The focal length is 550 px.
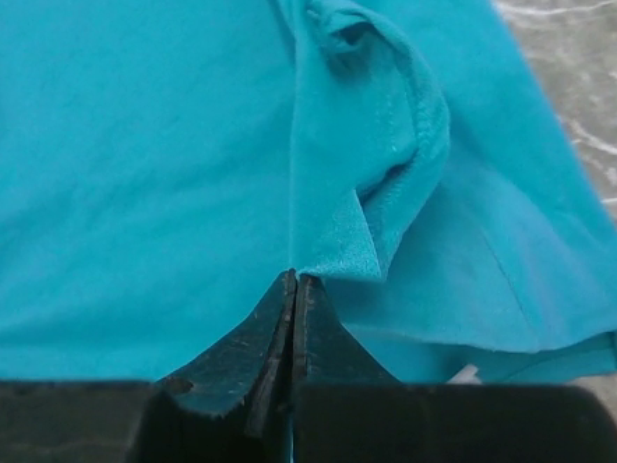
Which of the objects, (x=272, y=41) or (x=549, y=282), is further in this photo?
(x=272, y=41)

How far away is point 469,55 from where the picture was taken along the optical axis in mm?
253

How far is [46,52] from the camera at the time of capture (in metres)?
0.273

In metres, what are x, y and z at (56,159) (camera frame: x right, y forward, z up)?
(-0.125, 0.273, 0.036)

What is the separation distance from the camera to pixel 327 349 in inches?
3.64

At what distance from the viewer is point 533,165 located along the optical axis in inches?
9.96

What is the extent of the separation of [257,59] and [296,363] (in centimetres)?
21.3

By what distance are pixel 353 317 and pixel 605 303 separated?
0.416 ft

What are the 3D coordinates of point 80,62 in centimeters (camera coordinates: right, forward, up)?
(-11.4, 27.3, 8.5)

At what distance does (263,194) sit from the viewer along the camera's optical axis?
0.271 metres

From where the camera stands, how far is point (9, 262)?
0.273 m

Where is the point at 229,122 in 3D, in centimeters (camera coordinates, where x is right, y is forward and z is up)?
(-3.9, 27.1, 5.4)

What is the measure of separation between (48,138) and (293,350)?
23.0 centimetres

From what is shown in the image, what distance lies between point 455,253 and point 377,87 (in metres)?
0.082

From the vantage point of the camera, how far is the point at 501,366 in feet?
0.865

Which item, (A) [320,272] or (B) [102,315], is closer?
(A) [320,272]

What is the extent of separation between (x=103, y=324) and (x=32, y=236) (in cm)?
5.6

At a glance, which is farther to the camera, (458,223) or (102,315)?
(102,315)

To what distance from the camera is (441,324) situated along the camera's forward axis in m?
0.228

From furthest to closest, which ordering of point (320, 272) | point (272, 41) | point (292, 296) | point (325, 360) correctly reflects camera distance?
point (272, 41) → point (320, 272) → point (292, 296) → point (325, 360)

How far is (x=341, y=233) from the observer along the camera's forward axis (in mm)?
168

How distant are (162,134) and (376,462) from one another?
26.0 cm

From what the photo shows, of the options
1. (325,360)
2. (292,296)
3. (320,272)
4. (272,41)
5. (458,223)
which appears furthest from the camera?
(272,41)
